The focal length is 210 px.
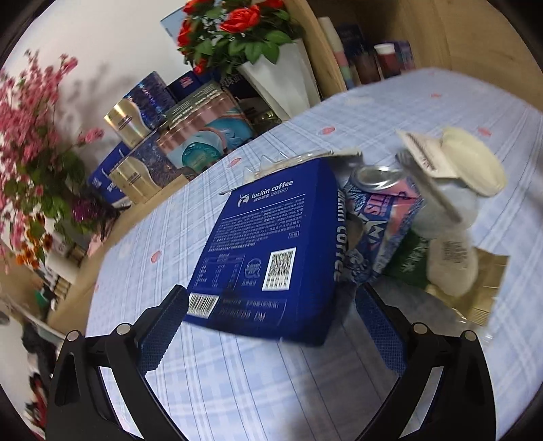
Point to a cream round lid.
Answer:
(475, 163)

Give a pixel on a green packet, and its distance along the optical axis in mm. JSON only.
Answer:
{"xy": [411, 258], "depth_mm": 121}

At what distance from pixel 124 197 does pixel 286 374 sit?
0.842 m

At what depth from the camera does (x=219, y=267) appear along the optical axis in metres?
0.161

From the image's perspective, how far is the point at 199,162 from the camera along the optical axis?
0.442 metres

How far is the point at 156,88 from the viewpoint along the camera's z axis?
439 millimetres

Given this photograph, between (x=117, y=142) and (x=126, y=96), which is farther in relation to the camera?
(x=117, y=142)

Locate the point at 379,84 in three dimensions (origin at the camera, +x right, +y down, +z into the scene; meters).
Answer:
(0.267, -0.344, 0.373)

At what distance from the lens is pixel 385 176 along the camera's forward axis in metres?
0.155

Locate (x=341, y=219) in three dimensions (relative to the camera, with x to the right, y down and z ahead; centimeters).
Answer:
(4.6, -0.4, 12.8)

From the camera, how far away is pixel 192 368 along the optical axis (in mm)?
155

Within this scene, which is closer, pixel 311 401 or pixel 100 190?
pixel 311 401

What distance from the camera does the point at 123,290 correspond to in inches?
11.72

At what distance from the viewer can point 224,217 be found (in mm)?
204

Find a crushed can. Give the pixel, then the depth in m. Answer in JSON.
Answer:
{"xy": [384, 217], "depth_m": 0.142}

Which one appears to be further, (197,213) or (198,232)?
(197,213)

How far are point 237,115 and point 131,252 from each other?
370mm

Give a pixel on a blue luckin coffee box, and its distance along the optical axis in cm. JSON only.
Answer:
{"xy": [272, 244], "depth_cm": 14.1}

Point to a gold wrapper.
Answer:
[475,292]

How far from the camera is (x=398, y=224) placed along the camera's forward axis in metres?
0.133

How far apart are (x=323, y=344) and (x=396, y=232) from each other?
96 millimetres

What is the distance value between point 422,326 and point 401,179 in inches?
4.85
